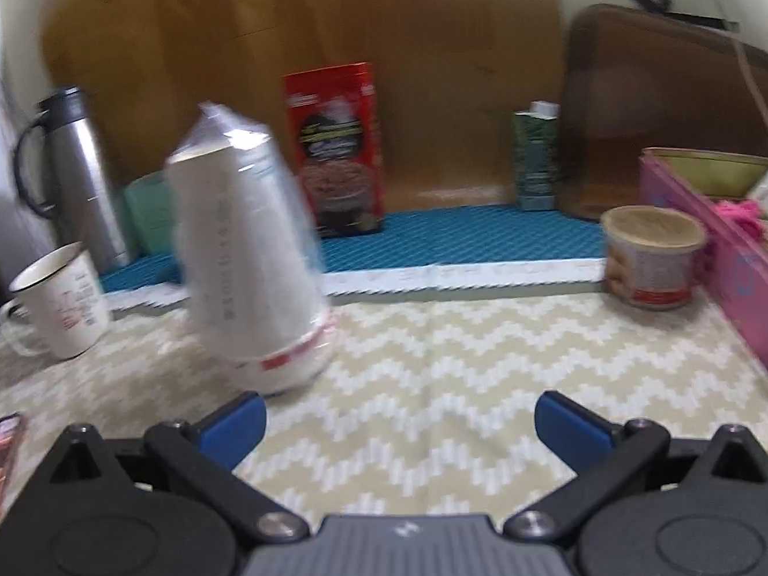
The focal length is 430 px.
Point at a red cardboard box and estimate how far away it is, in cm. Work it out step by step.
Location: (337, 147)
Endpoints: (296, 157), (379, 145)
Size in the image = sqrt((379 - 296)**2 + (157 - 145)**2) = 84 px
Physical size ~ 9.1 cm
Distance = focal length * physical size / size in the image = 430 * 9.1 / 84 = 46.6 cm
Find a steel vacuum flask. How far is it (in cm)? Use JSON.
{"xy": [80, 181], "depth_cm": 42.1}
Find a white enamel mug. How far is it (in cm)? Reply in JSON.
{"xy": [58, 303], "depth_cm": 29.6}
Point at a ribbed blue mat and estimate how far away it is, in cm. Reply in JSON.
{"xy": [453, 240], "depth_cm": 43.3}
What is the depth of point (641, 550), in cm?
4.7
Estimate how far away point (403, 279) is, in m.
0.371
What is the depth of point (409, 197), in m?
0.566
